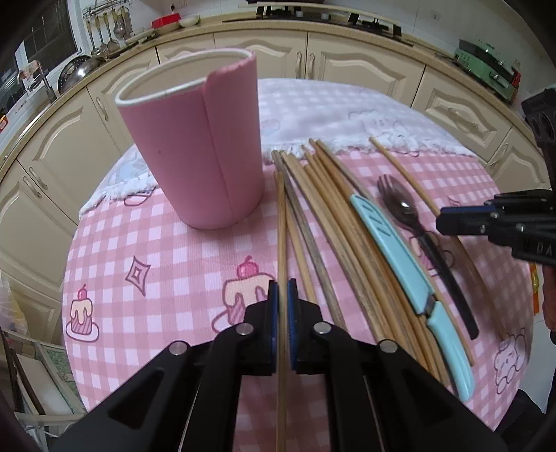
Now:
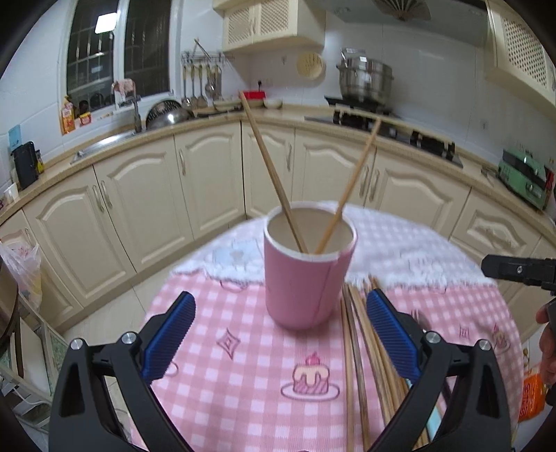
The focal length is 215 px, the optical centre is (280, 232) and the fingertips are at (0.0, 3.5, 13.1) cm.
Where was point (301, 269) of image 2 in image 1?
[160, 114]
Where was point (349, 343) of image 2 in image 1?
[297, 231]
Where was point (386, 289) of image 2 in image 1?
[337, 153]
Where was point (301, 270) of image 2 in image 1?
[161, 117]
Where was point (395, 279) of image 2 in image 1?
[348, 141]
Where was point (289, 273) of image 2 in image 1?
[149, 130]
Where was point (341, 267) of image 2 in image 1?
[223, 95]
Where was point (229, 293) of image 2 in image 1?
[132, 209]
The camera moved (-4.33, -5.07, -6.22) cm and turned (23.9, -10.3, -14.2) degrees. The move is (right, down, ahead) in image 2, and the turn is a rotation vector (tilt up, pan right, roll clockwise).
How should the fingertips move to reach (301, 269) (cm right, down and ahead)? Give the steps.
In image 1: (160, 114)
Lens distortion: too large to triangulate
Depth by eye ≈ 15.7 cm
Right of the camera = (x − centre x) × depth / focal length = (301 − 280) × 15.7 / 215 = 1.5 cm
Down from the camera = (y − centre y) × depth / focal length = (269 − 232) × 15.7 / 215 = 2.7 cm
Offset = (right, down, depth) − fingertips = (1.5, 2.7, 15.7) − (0.0, 3.5, 13.1) = (1.5, -0.8, 2.6) cm
Would the fingertips close on that exact spot? no
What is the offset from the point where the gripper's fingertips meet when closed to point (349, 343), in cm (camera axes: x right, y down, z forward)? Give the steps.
In image 1: (297, 231)
Lens distortion: too large to triangulate
Depth by eye ≈ 19.8 cm
Right of the camera ≈ 7.4 cm
Down from the camera ≈ 11.8 cm
Offset = (right, down, depth) − fingertips = (7.4, 11.8, 19.8) − (0.0, 3.5, 13.1) = (7.4, 8.3, 6.7) cm
Would the fingertips close on that exact spot? no
